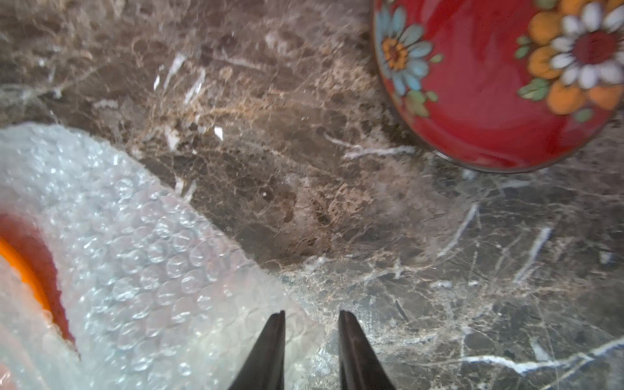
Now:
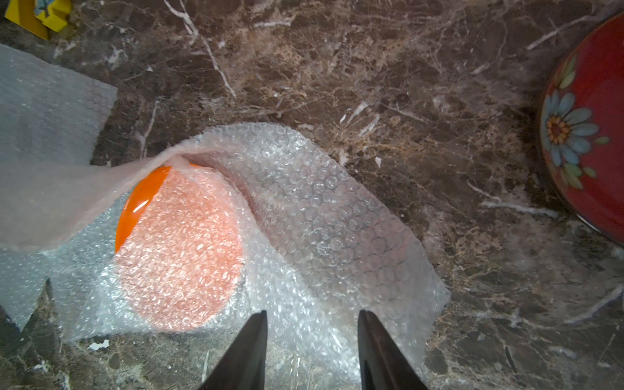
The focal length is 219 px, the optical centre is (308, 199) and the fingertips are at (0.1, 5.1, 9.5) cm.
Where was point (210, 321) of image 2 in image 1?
out of view
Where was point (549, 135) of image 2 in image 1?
[388, 60]
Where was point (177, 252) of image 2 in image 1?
out of view
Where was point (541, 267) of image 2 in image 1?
[410, 208]
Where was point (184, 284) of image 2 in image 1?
out of view
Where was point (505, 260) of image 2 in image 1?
[378, 212]
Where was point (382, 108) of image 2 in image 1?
[205, 59]
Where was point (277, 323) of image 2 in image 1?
out of view
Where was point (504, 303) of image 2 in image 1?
[385, 257]
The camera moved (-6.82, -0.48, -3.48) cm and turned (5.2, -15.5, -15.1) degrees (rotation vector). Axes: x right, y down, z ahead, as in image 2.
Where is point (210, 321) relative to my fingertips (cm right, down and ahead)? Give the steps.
Same point in image 1: out of view, so can't triangulate
Depth by eye: about 19.4 cm
Right of the camera: about -8.7 cm
Down from the camera: about 10.0 cm
Offset = (right, down, depth) - fingertips = (-8.7, 10.0, 19.4) - (0.1, 5.1, 9.5) = (-8.8, 4.9, 9.9) cm
Would the fingertips close on that exact spot? no
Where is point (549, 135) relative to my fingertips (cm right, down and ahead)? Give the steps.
Same point in image 1: (388, 60)
Lens distortion: small
With the camera's turn undone = (388, 60) rotated by (-5.2, 15.5, 15.1) degrees = (495, 102)
Shift in x = 495 - 549 = -54 px
Pixels from centre = 495 - 308 = 187 px
Depth = (focal length * move right - pixels from centre * move ahead) / shift = (219 * (-6.82) - 187 * (-3.48)) / (-54) = (-1493.58 - (-650.76)) / (-54) = -842.82 / (-54) = 15.6 cm
Right of the camera: about 17.2 cm
Down from the camera: about -4.3 cm
Offset = (right, down, depth) - fingertips = (17.2, -4.3, 15.6) - (0.1, 5.1, 9.5) = (17.1, -9.4, 6.1) cm
Would the fingertips close on that exact spot? no
